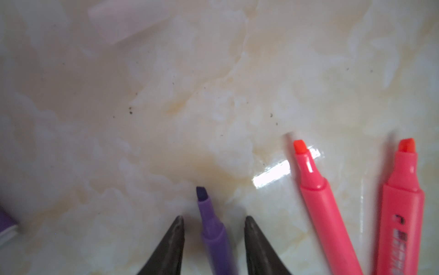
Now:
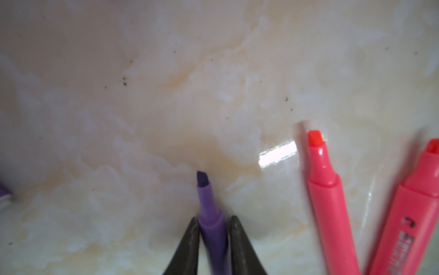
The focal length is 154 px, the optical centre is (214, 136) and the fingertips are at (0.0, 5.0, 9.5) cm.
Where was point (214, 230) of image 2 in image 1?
[216, 243]
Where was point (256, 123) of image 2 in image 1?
[247, 137]
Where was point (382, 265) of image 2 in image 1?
[385, 267]
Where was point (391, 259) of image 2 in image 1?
[392, 260]
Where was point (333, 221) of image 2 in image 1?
[328, 224]
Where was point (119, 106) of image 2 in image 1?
[124, 132]
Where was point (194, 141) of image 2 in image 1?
[193, 159]
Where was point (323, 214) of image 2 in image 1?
[318, 218]
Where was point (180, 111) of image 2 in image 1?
[179, 133]
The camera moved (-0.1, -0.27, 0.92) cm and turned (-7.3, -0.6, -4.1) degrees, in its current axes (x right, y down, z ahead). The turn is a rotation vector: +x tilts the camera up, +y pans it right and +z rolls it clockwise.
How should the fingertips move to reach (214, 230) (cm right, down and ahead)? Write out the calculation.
In image 1: (216, 243)
Lens distortion: small
Without the rotation = (216, 243) rotated by (7.3, 0.6, 4.1) degrees = (211, 216)
Shift in y = 216 − 230 = -14 px
Pixels from centre = 216 − 136 = 80 px
Depth = (focal length × move down − pixels from centre × move ahead) / shift = (154 × (-0.27) − 80 × 0.92) / (-14) = (-41.58 − 73.6) / (-14) = -115.18 / (-14) = 8.2 cm
Right of the camera ≈ 0.0 cm
Down from the camera ≈ 4.7 cm
From the fingertips = (right, down, depth) − fingertips = (0.0, 4.7, 8.2) − (0.0, 5.0, 9.5) = (0.0, -0.3, -1.3) cm
Would the fingertips close on that exact spot? yes
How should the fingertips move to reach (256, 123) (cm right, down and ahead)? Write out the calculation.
In image 1: (247, 137)
Lens distortion: small
Without the rotation = (247, 137) rotated by (7.3, 0.6, 4.1) degrees = (249, 120)
Shift in x = 249 − 256 = -7 px, too small to triangulate
Depth ≈ 7.9 cm
Right of the camera = (x − centre x) × depth / focal length = (256 − 214) × 7.9 / 154 = 2.2 cm
Down from the camera = (y − centre y) × depth / focal length = (123 − 136) × 7.9 / 154 = -0.7 cm
From the fingertips = (right, down, depth) − fingertips = (2.2, -0.7, 7.9) − (0.0, 5.0, 9.5) = (2.2, -5.7, -1.6) cm
Would the fingertips close on that exact spot? no
